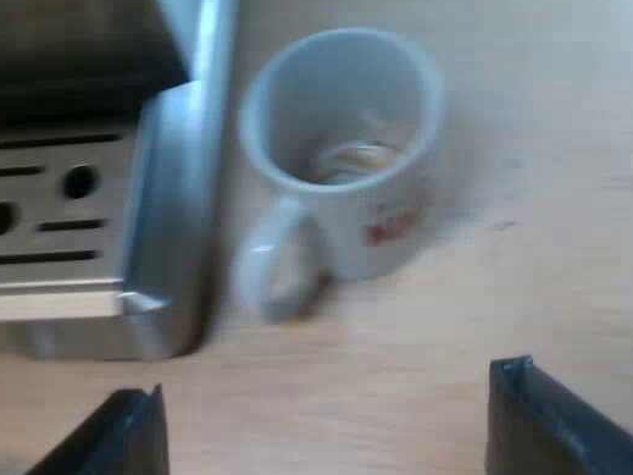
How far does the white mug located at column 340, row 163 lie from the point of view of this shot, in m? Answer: 0.388
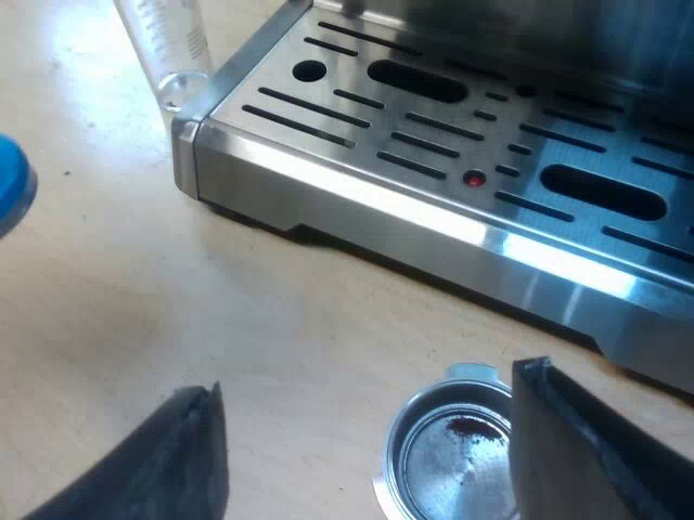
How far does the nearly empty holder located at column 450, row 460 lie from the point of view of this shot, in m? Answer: 0.243
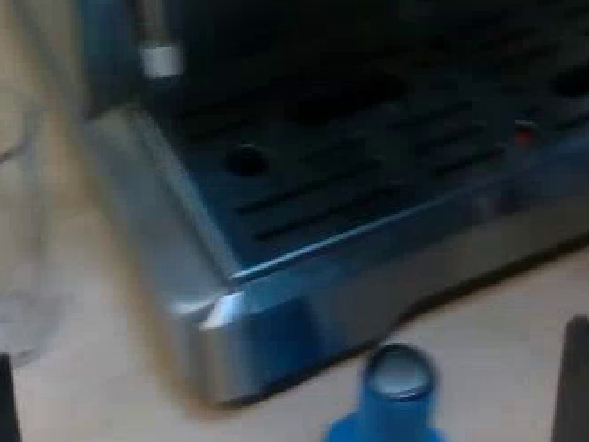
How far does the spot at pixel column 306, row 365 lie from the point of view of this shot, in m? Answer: 0.423
